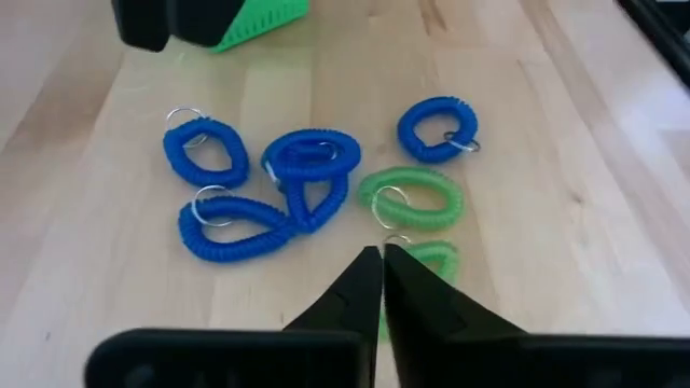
Prompt: What depth would a depth sensor at the camera report for the point at (381,340) (cm)?
Response: 16.0 cm

Prompt: Could you check which is nearer to the camera, the point at (98,245) or the point at (199,344)?
Response: The point at (199,344)

Prompt: i need the depth for the point at (261,111)
In cm, please.
Response: 23.4 cm

Prompt: ok so the point at (152,258) and the point at (538,110), which one is further away from the camera in this shot
Response: The point at (538,110)

Prompt: How far does the point at (354,183) lie from the point of view of this shot (cm)?
Response: 20.6 cm

Prompt: Estimate the true distance between the point at (98,245) and the point at (261,111). In cm, please.
Response: 12.2 cm

